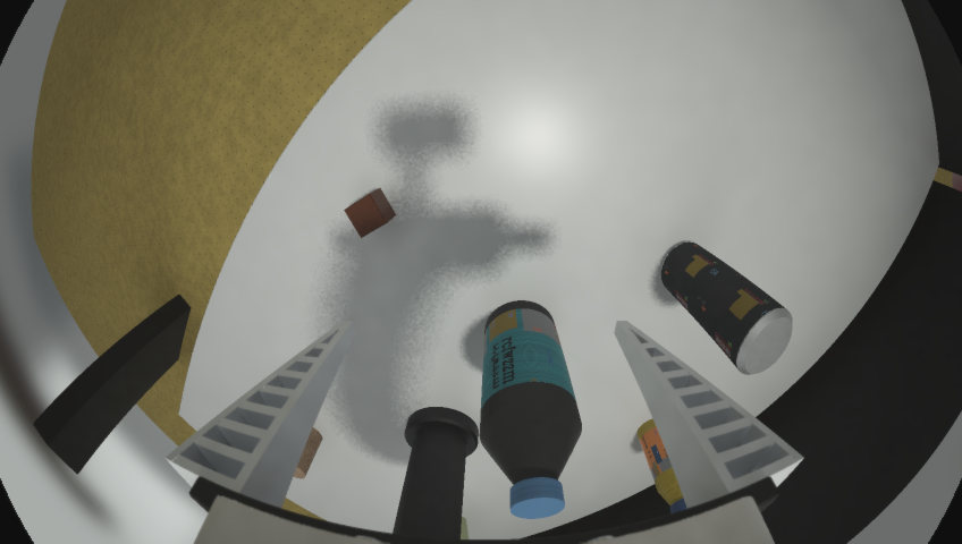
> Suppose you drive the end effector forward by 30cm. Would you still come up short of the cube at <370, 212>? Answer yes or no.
no
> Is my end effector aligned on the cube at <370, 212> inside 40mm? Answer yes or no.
no
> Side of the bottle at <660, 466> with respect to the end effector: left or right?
Going by the photo, right.
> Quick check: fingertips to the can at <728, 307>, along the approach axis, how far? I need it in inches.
The can at <728, 307>: 2.1in.
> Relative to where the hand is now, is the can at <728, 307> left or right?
Going by the photo, right.
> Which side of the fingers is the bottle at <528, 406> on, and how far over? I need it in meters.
It comes to 0.026m to the right.
